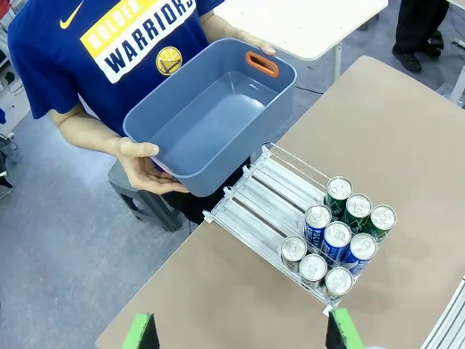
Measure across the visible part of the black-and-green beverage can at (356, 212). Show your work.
Real size: about 4.8 cm
Edge pixels: (345, 207), (367, 218)
Apparent size = sqrt((367 - 345)^2 + (218 - 207)^2) = 25 px
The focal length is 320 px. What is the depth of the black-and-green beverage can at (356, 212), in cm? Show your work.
Depth = focal length * real size / apparent size = 320 * 4.8 / 25 = 61.4 cm
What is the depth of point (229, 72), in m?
0.637
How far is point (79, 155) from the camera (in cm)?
218.7
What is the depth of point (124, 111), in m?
0.633
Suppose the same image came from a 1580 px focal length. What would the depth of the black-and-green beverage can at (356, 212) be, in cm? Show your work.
Depth = focal length * real size / apparent size = 1580 * 4.8 / 25 = 303.4 cm
